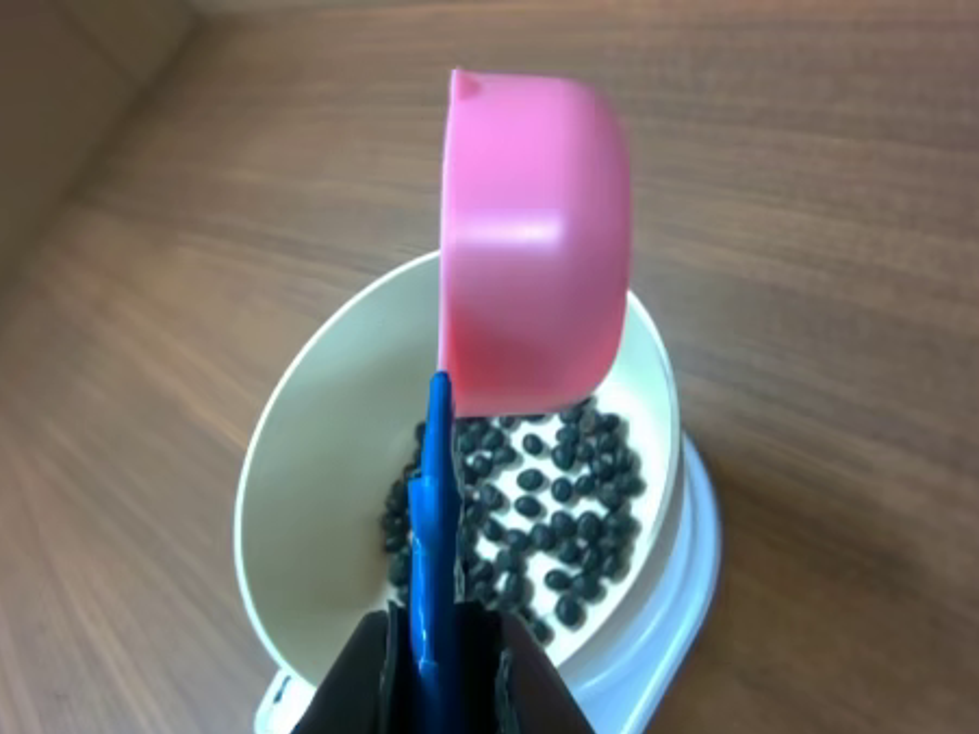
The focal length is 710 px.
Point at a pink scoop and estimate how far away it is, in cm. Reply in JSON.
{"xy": [535, 170], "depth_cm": 12.3}
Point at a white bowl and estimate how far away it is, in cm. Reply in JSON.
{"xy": [333, 444], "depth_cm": 30.2}
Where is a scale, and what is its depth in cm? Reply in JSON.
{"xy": [621, 669], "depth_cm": 24.5}
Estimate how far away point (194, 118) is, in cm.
72.7
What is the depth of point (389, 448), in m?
0.317
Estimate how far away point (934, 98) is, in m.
0.308
